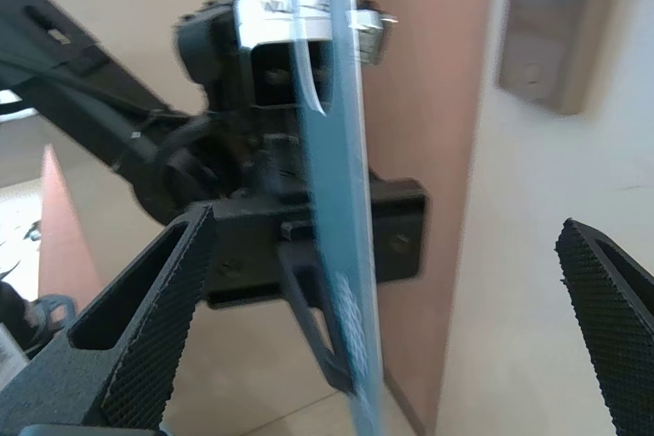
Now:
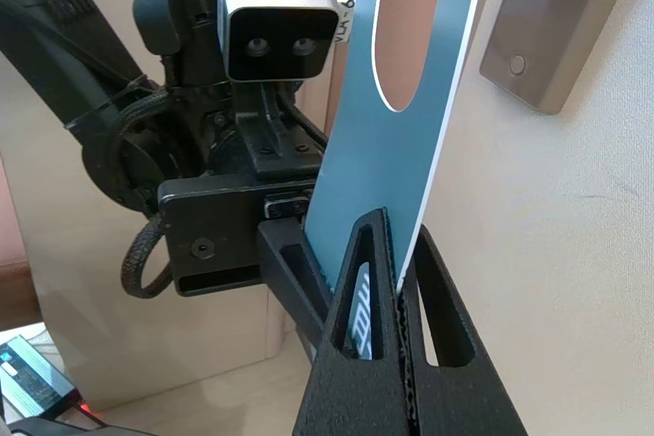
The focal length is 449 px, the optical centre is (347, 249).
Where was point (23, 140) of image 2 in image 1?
[102, 220]
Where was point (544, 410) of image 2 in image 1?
hidden
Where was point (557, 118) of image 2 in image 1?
[579, 118]
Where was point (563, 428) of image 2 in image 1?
hidden
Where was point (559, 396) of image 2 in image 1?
hidden
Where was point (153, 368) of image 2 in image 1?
[239, 410]
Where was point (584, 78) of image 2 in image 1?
[599, 75]
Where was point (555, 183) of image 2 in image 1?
[592, 180]
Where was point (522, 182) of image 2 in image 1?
[559, 183]
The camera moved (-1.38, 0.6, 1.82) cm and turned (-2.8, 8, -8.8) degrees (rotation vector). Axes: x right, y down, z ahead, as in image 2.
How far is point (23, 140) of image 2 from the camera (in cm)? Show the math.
Match in image 1: (102, 220)
Lens distortion: small
Without the rotation = (102, 220) rotated by (2.8, -8, 8.8) degrees = (22, 148)
Parallax in y = 148 − 140 = 8 px, too small to triangulate
Depth ≈ 54.4 cm
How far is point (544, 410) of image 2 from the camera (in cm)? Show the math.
Match in image 1: hidden, so can't triangulate
Depth ≈ 39.0 cm
